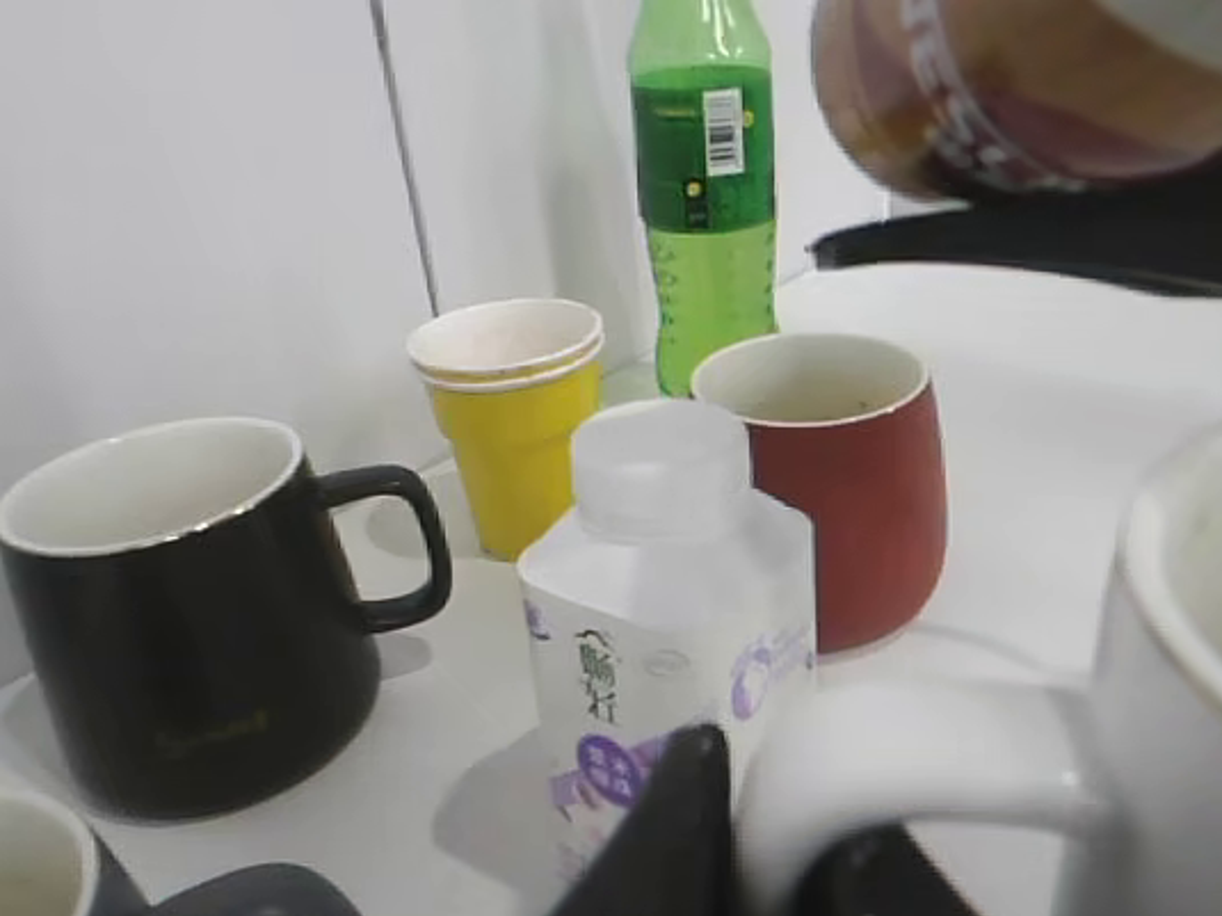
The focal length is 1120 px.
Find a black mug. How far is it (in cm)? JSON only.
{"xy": [183, 606], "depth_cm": 29.6}
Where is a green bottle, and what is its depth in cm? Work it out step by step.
Location: (697, 174)
Edge pixels: (638, 198), (773, 192)
Apparent span = sqrt((773 - 638)^2 + (198 - 192)^2) = 135 px
Real span: about 5.8 cm
Depth = focal length * real span / apparent span = 1120 * 5.8 / 135 = 48.1 cm
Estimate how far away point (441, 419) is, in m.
0.41
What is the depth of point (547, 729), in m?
0.27
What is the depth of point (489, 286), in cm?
51.7
